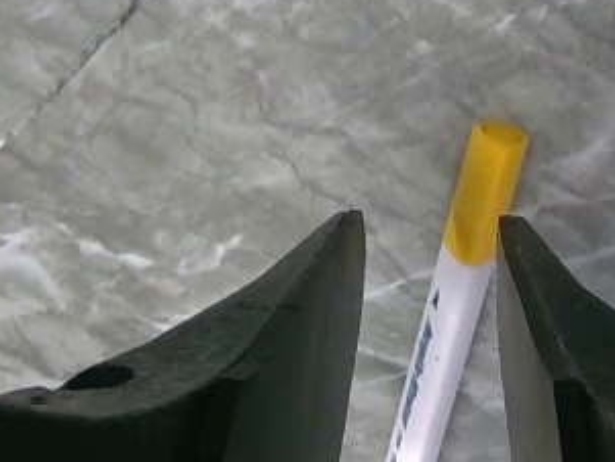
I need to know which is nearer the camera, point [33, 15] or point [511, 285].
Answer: point [511, 285]
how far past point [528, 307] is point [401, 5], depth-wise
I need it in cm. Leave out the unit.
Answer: 6.5
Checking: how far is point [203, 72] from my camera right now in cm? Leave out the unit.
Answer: 17.9
